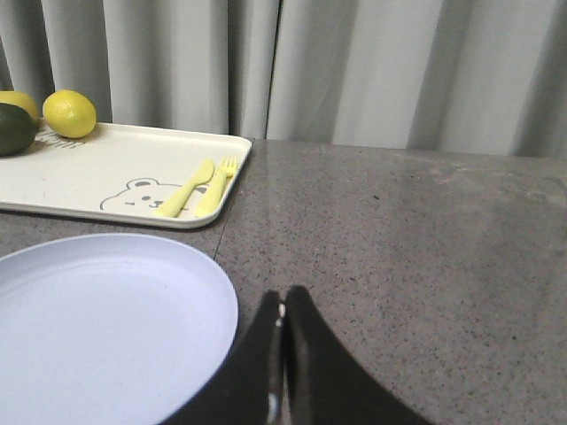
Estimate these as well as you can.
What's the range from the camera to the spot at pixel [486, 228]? 19.2 inches
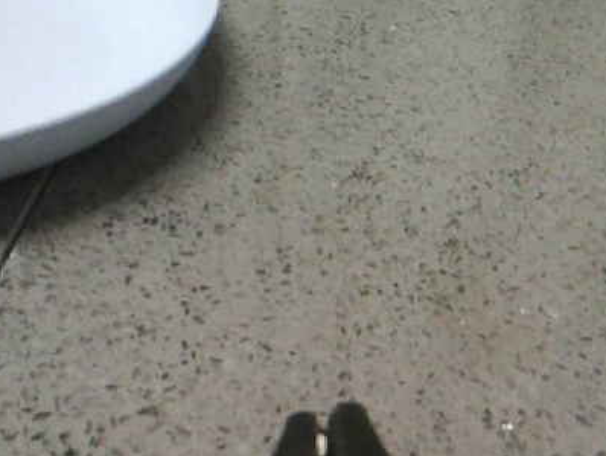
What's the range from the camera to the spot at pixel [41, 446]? 5.8 inches
